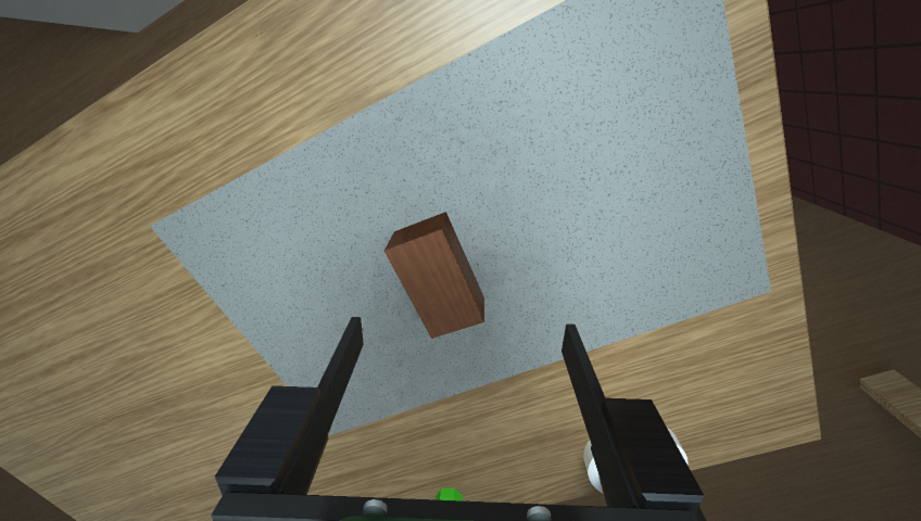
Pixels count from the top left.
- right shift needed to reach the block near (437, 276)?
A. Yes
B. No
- B.
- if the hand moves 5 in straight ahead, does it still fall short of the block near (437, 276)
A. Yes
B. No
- B.
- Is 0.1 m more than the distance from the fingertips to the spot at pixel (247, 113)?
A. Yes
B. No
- B.
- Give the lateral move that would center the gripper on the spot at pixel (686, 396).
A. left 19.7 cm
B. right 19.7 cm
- B.
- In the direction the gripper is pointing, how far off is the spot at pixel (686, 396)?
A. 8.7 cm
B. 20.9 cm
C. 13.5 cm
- C.
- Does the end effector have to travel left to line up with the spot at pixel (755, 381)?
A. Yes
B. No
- B.
